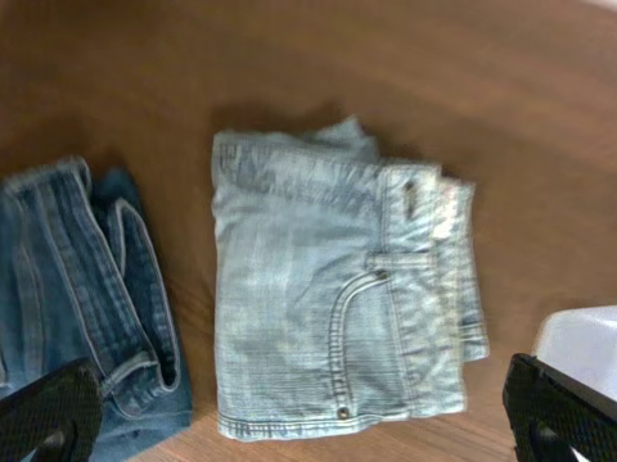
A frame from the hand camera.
Point 250,153 — depth?
32.4 cm.
Say the depth of point 206,87.
39.3 cm.
From where this photo was taken, how far away is point 97,293?
32.2 cm.
Distance of point 338,234 from the lens?
32.9 cm.
How far away from the viewer does point 386,49 sit?
38.4 cm.
